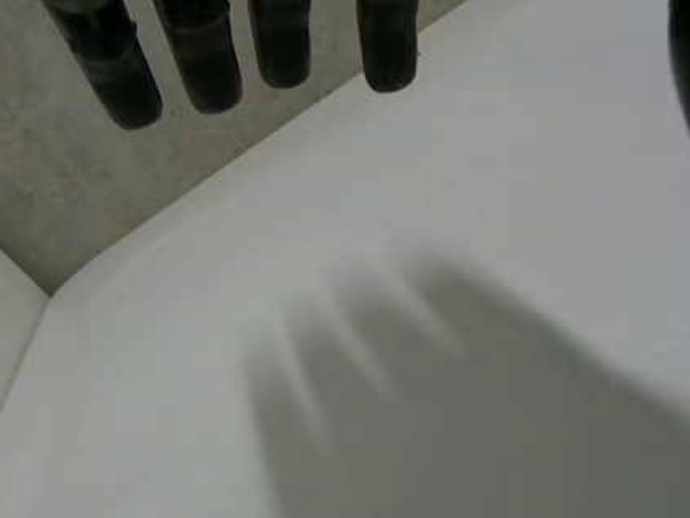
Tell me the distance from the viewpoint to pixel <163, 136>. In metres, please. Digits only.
0.633

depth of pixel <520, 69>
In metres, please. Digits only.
0.393

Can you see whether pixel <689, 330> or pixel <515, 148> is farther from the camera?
pixel <515, 148>

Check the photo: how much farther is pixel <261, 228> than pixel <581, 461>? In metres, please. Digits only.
0.264

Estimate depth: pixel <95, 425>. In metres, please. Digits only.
0.323

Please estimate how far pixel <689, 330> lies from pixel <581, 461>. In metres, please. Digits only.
0.047

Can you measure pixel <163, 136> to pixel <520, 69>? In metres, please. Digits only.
0.367

